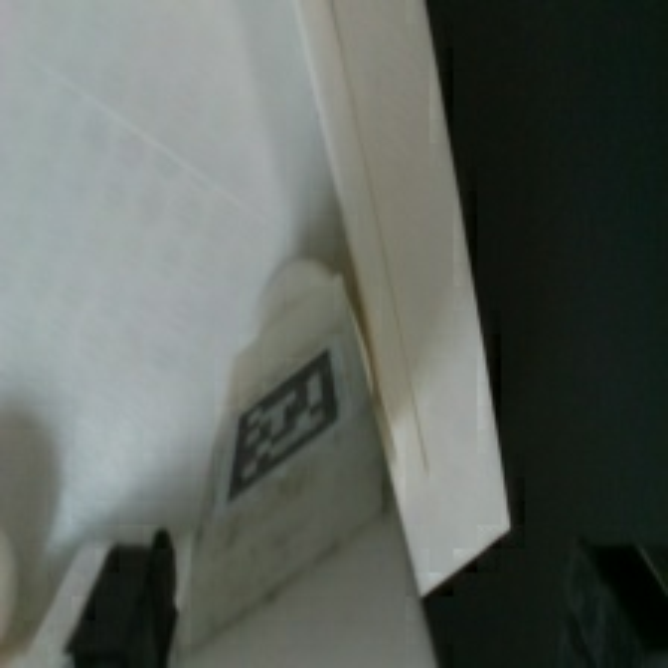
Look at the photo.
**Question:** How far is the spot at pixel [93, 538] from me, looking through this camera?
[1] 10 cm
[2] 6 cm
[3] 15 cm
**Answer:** 3

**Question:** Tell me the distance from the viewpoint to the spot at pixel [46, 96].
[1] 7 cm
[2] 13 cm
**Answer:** 2

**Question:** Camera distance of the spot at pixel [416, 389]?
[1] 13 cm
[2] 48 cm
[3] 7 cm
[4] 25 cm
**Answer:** 1

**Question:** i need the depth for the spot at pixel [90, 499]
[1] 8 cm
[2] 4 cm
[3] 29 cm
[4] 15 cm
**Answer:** 4

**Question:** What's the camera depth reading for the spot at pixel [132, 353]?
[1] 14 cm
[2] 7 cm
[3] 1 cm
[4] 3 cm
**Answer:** 1

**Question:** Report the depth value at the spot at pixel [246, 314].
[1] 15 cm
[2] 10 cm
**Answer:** 1

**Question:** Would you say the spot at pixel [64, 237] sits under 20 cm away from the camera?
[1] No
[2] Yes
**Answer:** 2

